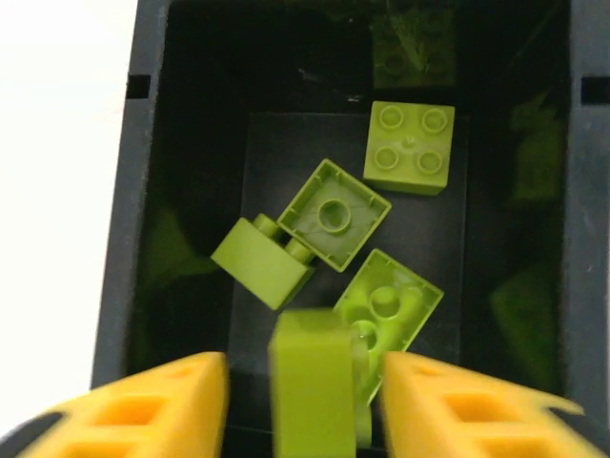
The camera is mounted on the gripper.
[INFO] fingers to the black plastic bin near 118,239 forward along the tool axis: 1.9 centimetres.
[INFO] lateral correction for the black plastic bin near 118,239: Left.
